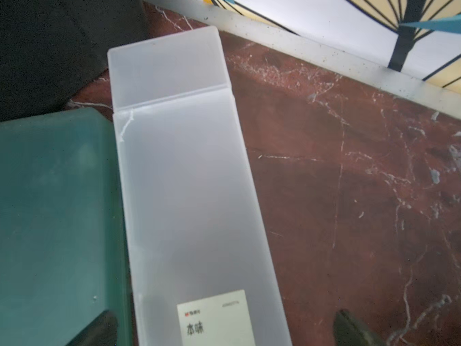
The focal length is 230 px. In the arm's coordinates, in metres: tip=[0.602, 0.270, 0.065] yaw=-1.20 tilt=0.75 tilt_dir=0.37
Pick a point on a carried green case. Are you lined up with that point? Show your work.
Carried green case: at (50, 274)
Spot straight below the gripper: (224, 313)
Gap right in the picture: about -0.086 m
Gap up in the picture: about 0.016 m
Picture right, in the arm's axes = (cos(yaw), sin(yaw)) = (cos(-1.20), sin(-1.20)) = (0.362, -0.932)
Picture up, in the arm's axes = (-sin(yaw), cos(yaw)) = (0.932, 0.362)
Move = gap right * picture right + gap up * picture up = -0.086 * (0.362, -0.932) + 0.016 * (0.932, 0.362) = (-0.016, 0.086) m
Goal = tip + move = (0.602, 0.270) + (-0.016, 0.086) = (0.586, 0.356) m
Distance to move = sqrt((-0.016)^2 + 0.086^2) = 0.087 m
Lined up (within 0.02 m)? 0.087 >= 0.02, so no
